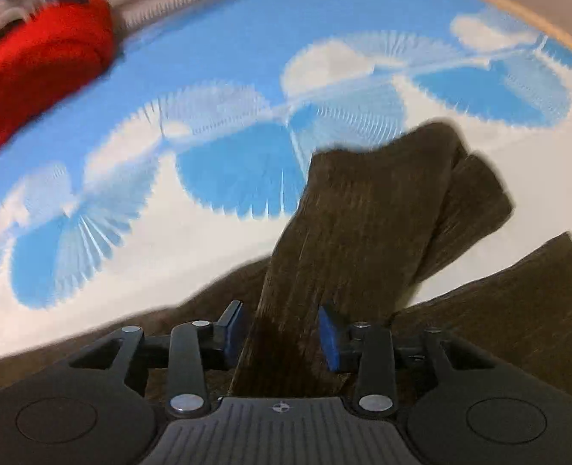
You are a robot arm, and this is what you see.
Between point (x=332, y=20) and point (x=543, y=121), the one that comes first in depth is point (x=543, y=121).
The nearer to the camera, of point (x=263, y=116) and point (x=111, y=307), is point (x=111, y=307).
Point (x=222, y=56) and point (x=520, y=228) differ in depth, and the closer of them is point (x=520, y=228).
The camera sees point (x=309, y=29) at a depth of 19.7 inches.
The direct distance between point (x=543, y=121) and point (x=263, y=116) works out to 13.9 inches.
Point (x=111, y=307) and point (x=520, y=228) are 14.8 inches apart.
